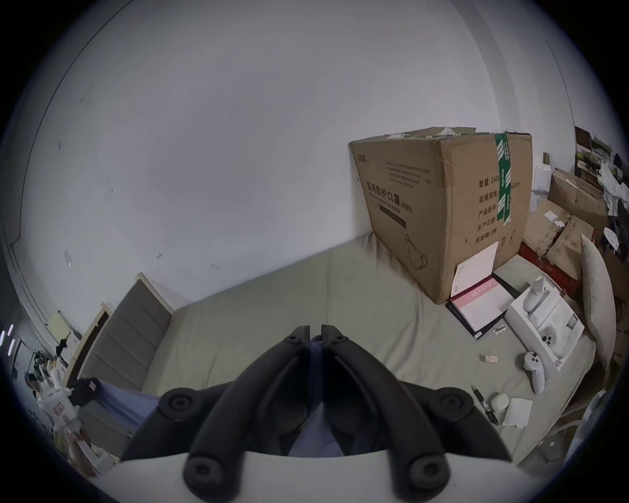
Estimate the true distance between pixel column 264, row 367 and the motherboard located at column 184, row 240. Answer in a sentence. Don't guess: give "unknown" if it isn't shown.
unknown
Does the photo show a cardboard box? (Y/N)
Y
